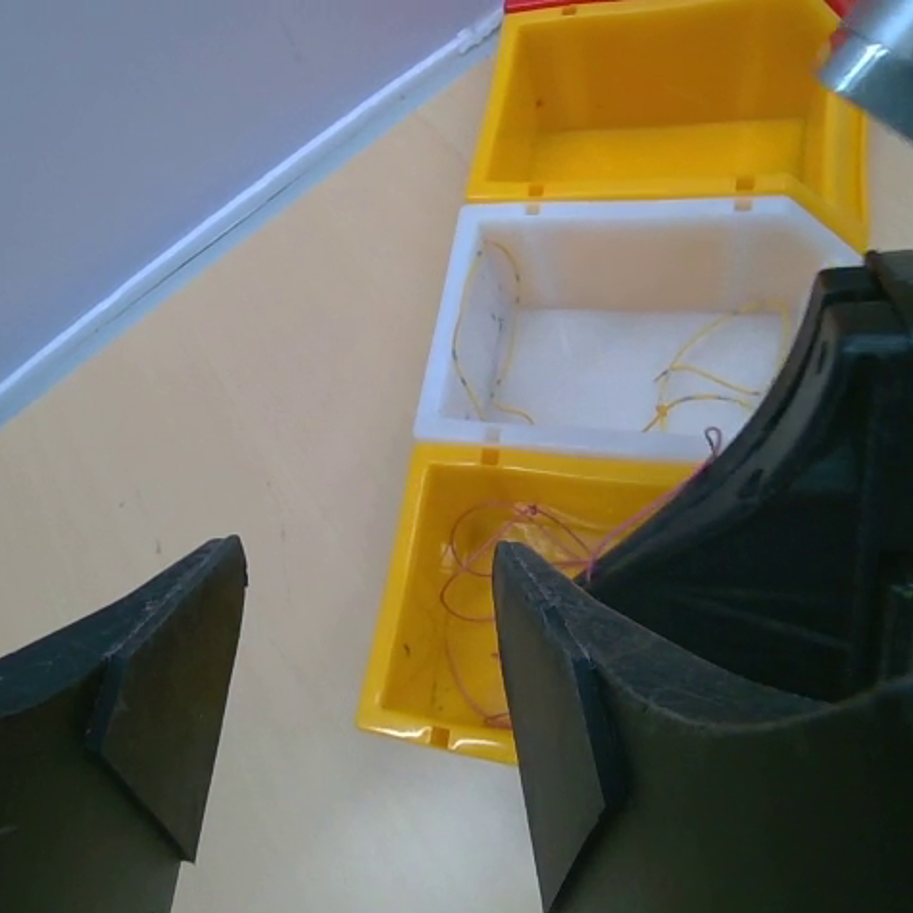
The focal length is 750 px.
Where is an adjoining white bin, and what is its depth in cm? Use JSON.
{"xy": [575, 302], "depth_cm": 39.3}
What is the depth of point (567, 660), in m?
0.088
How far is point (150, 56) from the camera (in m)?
0.417
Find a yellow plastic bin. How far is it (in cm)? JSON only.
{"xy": [631, 97], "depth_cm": 41.0}
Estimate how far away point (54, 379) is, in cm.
51.3
